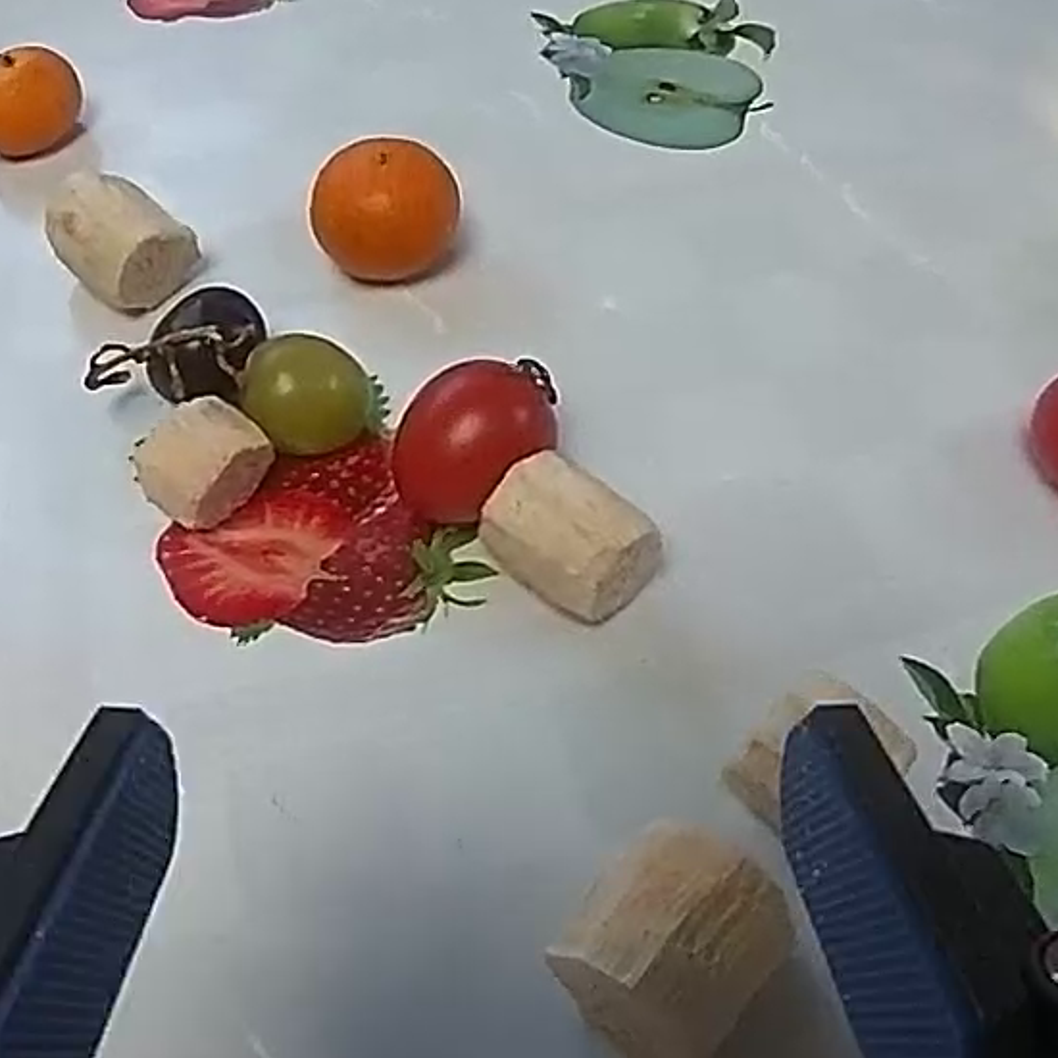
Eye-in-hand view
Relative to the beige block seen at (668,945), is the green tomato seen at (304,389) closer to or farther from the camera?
Farther.
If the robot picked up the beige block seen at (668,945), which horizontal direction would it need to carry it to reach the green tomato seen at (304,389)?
Left.
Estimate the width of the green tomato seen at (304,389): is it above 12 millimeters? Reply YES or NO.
YES.
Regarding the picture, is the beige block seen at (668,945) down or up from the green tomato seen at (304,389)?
Down.
